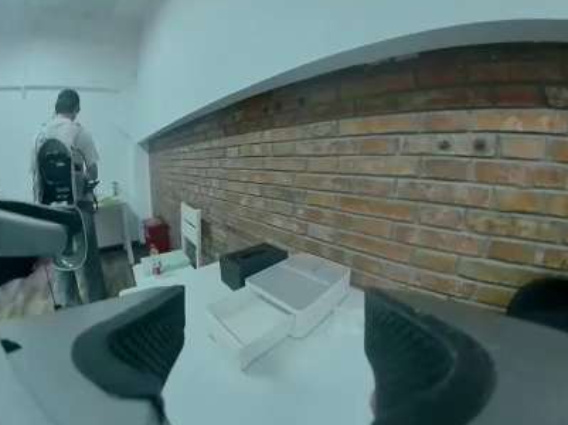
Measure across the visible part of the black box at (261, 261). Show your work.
Real size ≈ 22.3 cm
Edge pixels: (221, 275), (286, 254)
Apparent size = √((286 - 221)² + (275 - 254)²) = 68 px
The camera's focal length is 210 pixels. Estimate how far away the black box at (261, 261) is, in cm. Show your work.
Distance = focal length · real size / apparent size = 210 · 22.3 / 68 = 68.9 cm
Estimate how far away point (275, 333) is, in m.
0.398
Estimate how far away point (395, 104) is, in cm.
50.2
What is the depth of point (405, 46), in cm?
38.5
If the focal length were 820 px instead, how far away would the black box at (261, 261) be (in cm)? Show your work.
Distance = focal length · real size / apparent size = 820 · 22.3 / 68 = 268.9 cm
